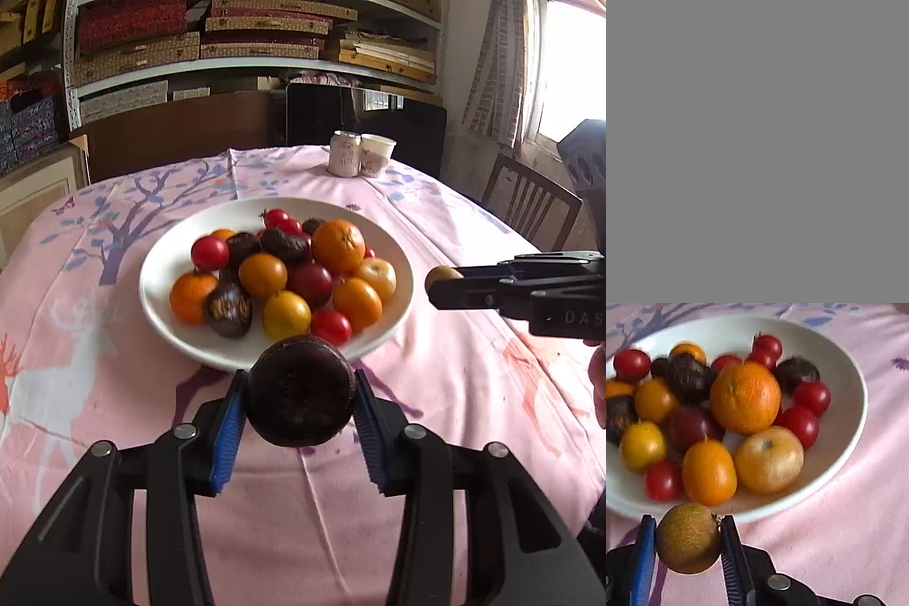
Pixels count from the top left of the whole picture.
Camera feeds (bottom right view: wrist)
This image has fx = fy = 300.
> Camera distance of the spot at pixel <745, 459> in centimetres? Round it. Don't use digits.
eighteen centimetres
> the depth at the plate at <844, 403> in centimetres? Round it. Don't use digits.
twenty-three centimetres
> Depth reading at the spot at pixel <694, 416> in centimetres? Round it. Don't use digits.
twenty centimetres
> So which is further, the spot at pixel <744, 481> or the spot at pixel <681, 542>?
the spot at pixel <744, 481>
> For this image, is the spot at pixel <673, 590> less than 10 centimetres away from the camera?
no
